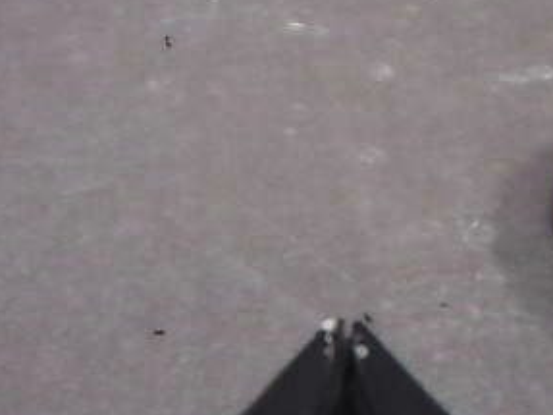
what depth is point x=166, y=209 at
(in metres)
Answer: 0.372 metres
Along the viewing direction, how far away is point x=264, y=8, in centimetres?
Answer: 55.7 centimetres
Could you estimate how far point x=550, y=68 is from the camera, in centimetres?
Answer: 47.1 centimetres
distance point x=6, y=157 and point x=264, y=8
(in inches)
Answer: 8.4 inches
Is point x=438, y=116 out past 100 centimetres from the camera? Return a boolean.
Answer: False
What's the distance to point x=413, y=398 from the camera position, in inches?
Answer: 4.1 inches
